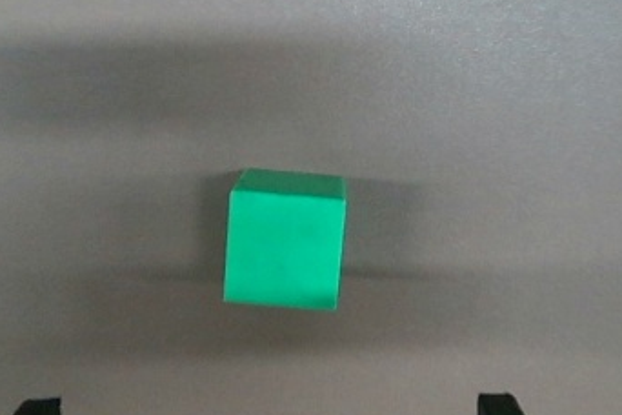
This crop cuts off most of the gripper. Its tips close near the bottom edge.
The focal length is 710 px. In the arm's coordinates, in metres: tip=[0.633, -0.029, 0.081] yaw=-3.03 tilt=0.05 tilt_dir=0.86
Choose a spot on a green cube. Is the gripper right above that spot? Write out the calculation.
Green cube: at (286, 217)
Spot straight below the gripper: (287, 315)
Error right in the picture ≈ -0.001 m
Error up in the picture ≈ 0.031 m
Picture right, in the arm's axes = (cos(yaw), sin(yaw)) = (cos(-3.03), sin(-3.03)) = (-0.994, -0.111)
Picture up, in the arm's axes = (-sin(yaw), cos(yaw)) = (0.111, -0.994)
Move = error right × picture right + error up × picture up = -0.001 × (-0.994, -0.111) + 0.031 × (0.111, -0.994) = (0.004, -0.031) m
Target = tip + move = (0.633, -0.029) + (0.004, -0.031) = (0.637, -0.060) m
Length of the move = √(0.004² + (-0.031)²) = 0.031 m
Lined up (within 0.02 m)? 0.031 ≥ 0.02, so no
